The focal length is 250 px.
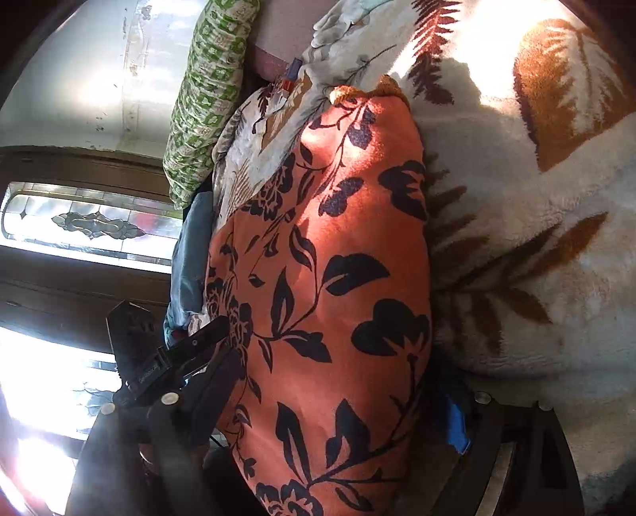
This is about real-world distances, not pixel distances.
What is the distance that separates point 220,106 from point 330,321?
0.547 m

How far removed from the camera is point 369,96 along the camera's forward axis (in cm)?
11.1

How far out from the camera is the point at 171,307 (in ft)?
2.085

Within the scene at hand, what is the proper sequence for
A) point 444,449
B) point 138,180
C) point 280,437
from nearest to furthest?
point 444,449 < point 280,437 < point 138,180

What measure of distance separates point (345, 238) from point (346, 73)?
234 mm

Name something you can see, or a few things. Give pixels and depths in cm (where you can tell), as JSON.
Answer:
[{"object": "bright window", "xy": [88, 226]}, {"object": "garment", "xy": [338, 258], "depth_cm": 10.1}, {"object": "green patterned pillow", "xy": [207, 91], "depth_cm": 35.3}]

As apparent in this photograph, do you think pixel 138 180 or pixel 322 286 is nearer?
pixel 322 286

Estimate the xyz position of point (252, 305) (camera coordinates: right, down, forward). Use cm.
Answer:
(-4.9, 1.8, 16.5)

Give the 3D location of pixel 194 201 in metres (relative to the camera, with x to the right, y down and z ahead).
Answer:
(-0.347, -0.212, 0.574)

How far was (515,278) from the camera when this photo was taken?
3.04 inches

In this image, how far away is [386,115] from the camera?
10.5 centimetres

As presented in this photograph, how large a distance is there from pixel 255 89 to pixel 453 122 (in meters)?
0.527

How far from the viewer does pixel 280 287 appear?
14.0 cm

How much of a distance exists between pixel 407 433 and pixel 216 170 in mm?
673

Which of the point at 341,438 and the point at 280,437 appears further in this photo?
the point at 280,437

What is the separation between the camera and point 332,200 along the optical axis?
0.366 feet

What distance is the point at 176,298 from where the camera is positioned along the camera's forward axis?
568mm

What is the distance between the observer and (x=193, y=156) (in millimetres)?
517
